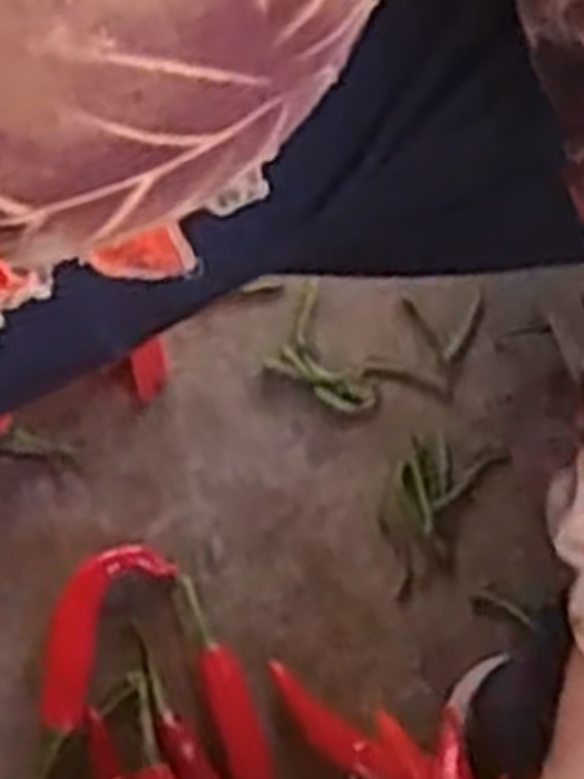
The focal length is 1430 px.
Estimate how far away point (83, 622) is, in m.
0.58
